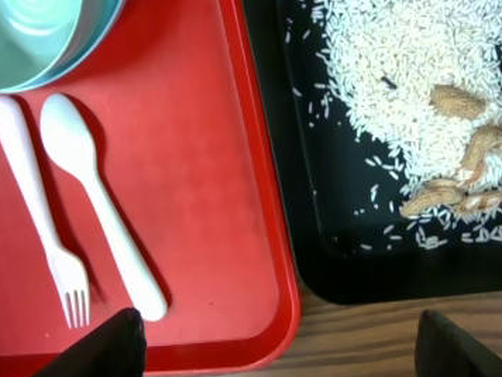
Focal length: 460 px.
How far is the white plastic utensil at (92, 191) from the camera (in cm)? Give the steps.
Real span ≈ 15.6 cm
Endpoints: (47, 99), (156, 319)
Span in pixels = √((156 - 47)² + (319 - 99)²) = 246 px
Depth = focal length × real span / span in pixels = 460 × 15.6 / 246 = 29.2 cm
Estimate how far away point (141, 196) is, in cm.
28.9
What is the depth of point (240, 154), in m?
0.272
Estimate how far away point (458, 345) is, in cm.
7.5
